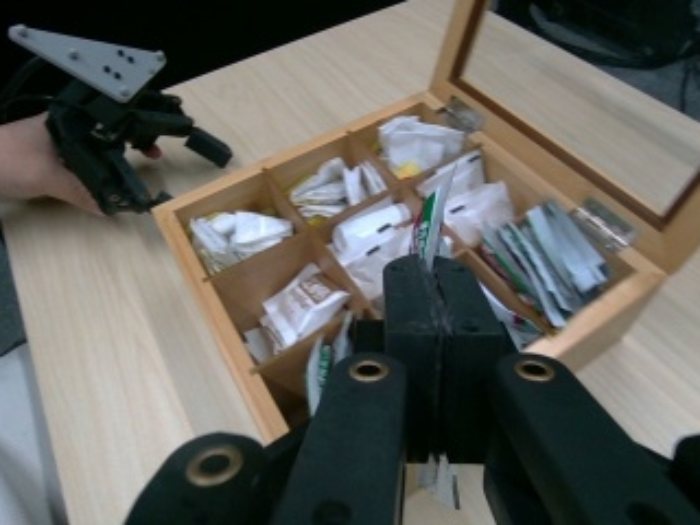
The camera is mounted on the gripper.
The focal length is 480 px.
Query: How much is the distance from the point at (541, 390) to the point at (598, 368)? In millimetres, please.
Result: 277
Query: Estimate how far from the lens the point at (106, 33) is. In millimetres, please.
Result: 700
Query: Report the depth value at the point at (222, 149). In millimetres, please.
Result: 442
